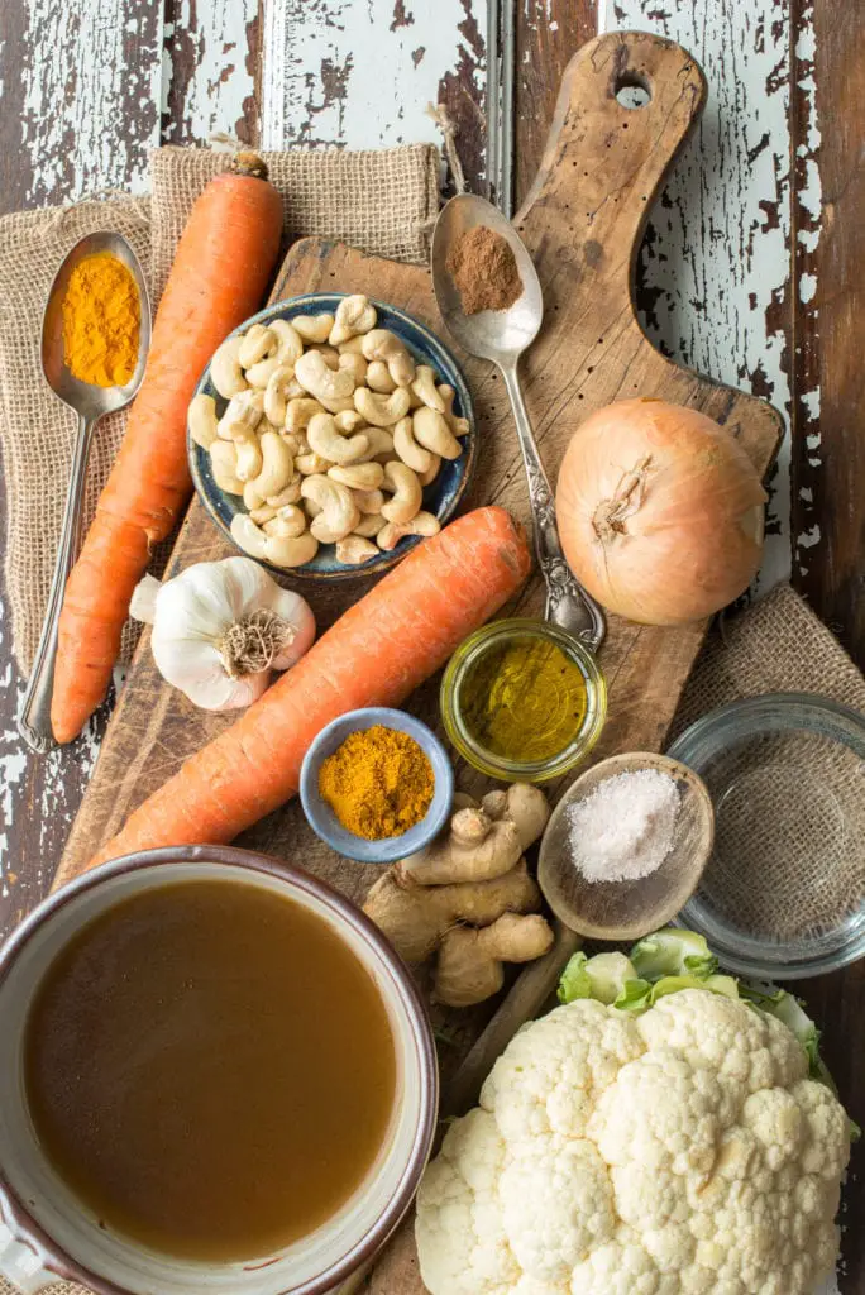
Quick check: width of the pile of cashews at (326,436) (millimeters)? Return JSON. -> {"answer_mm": 87}
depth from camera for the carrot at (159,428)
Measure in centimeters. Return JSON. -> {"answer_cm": 62.1}
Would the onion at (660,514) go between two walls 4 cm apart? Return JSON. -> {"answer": false}
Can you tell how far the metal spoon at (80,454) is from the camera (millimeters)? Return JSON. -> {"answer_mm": 638}
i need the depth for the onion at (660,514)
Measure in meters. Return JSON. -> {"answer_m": 0.564}
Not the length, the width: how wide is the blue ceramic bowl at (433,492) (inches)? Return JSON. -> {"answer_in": 3.9}
